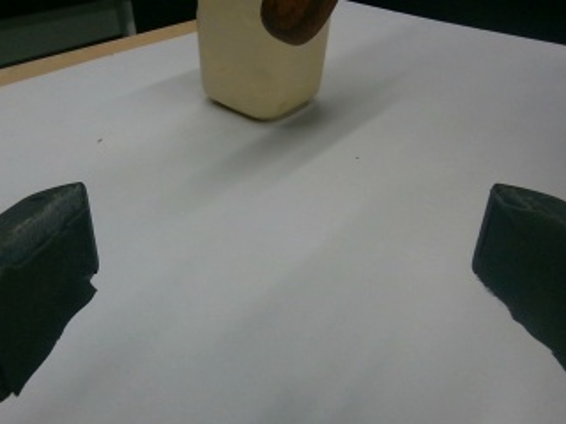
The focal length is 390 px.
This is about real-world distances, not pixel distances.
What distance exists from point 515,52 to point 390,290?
420 mm

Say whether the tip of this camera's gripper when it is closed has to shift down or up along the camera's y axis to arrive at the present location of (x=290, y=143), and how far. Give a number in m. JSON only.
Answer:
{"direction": "up", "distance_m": 0.046}

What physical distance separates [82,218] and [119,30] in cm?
184.7

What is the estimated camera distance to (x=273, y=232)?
0.214 meters

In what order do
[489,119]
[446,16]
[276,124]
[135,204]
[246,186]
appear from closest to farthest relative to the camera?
[135,204] < [246,186] < [276,124] < [489,119] < [446,16]

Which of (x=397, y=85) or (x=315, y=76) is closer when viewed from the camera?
(x=315, y=76)

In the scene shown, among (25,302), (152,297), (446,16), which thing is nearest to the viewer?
(25,302)

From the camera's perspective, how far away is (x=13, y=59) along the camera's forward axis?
137.4 centimetres

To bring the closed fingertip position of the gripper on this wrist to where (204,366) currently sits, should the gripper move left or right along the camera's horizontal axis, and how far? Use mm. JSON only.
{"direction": "left", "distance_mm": 29}

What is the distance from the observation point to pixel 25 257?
0.059m

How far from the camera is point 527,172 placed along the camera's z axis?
0.280m

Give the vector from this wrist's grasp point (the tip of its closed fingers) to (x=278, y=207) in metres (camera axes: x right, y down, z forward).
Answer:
(-0.001, 0.002, 0.122)

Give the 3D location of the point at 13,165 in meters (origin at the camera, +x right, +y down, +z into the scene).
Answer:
(-0.179, -0.031, 0.242)

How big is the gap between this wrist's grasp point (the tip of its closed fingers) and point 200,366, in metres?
0.085

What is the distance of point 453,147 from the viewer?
29.8 centimetres

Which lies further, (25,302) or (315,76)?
(315,76)

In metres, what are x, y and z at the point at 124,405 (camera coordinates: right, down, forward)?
(-0.059, 0.072, 0.137)

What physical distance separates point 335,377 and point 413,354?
36 millimetres

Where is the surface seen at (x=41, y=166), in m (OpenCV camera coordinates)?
(-0.159, -0.030, 0.242)

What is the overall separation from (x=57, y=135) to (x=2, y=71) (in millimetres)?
210

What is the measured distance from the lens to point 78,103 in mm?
313

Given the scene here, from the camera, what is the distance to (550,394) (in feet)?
0.515

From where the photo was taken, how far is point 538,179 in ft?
0.896

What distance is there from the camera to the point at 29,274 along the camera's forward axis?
0.059m

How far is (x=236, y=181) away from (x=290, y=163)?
0.043 metres

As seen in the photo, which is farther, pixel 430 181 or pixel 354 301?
pixel 430 181

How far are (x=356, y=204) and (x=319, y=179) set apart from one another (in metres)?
0.031
